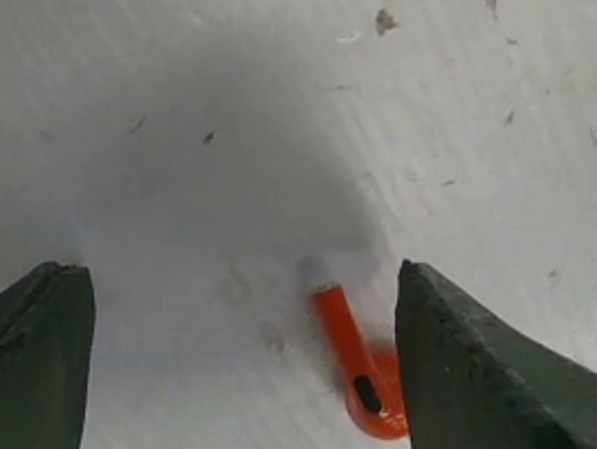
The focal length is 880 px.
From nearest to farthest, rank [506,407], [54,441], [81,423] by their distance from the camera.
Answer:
1. [506,407]
2. [54,441]
3. [81,423]

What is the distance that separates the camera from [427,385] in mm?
127

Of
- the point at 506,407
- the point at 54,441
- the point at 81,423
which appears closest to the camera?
the point at 506,407

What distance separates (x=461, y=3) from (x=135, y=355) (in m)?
0.084

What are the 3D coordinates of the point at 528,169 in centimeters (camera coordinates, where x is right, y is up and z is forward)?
(4.1, 1.0, 16.2)

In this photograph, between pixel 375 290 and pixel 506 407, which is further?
pixel 375 290

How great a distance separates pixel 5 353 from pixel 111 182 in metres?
0.051

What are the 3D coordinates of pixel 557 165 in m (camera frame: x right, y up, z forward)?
(0.047, 0.011, 0.163)

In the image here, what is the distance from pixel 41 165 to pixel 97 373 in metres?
0.040

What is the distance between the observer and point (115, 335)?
0.156 meters

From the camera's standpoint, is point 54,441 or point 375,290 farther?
point 375,290

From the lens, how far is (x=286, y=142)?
15.1 cm

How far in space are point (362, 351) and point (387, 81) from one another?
4.8cm

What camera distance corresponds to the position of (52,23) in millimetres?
136

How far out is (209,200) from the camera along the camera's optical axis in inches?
5.96

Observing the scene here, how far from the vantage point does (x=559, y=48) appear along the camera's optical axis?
156 millimetres

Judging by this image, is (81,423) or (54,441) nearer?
(54,441)

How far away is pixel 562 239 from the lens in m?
0.169

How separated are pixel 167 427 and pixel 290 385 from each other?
2.4cm

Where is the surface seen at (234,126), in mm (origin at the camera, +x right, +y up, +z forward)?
(-11, 17, 148)

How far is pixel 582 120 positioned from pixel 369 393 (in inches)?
2.45

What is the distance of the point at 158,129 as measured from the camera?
5.72 inches

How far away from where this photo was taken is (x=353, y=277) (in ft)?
0.533
